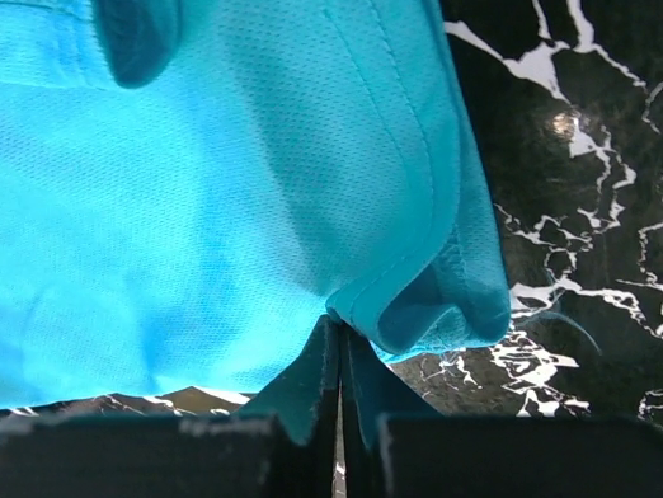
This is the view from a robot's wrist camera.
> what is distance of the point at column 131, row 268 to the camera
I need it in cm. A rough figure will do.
Approximately 16 cm.
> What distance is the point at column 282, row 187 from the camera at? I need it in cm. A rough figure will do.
I'd say 13 cm.
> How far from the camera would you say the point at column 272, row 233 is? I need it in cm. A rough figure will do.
It's 14 cm away.
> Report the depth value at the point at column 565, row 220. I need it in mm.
121 mm or so.
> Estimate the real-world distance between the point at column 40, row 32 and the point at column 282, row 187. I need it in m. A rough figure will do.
Around 0.06 m, point to point.
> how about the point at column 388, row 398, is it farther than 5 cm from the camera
Yes
